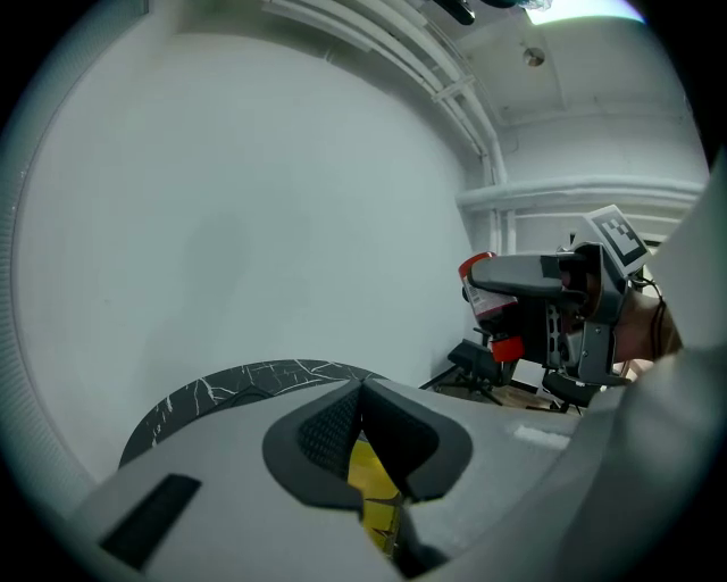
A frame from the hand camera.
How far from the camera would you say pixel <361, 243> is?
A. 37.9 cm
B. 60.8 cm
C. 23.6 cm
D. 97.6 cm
D
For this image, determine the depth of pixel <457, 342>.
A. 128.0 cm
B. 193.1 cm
B
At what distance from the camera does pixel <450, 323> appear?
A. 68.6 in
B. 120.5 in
A
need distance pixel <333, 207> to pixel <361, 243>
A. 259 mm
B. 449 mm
A
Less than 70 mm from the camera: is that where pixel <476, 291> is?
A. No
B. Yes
A
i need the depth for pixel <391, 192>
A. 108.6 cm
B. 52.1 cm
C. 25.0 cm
A
